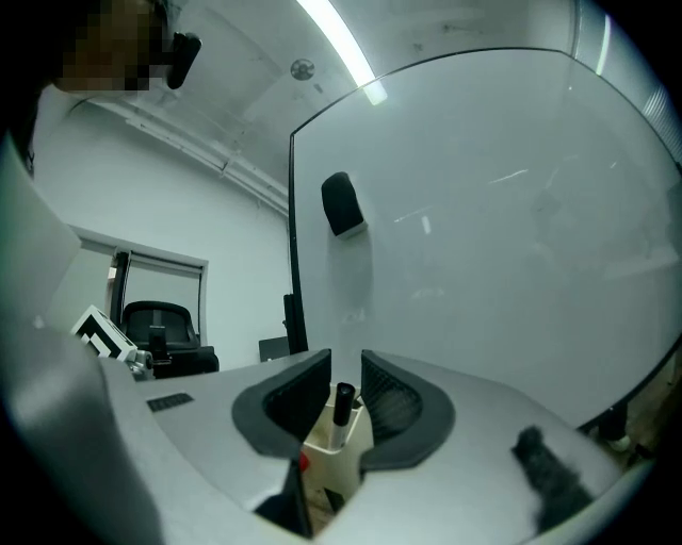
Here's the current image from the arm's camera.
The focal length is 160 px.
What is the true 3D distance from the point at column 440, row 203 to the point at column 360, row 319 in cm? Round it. 19 centimeters
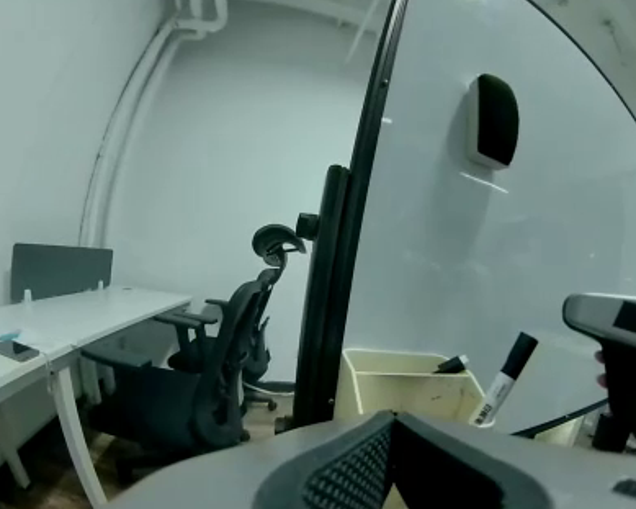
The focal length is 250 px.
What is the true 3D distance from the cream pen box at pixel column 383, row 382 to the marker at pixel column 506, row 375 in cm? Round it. 10 centimeters
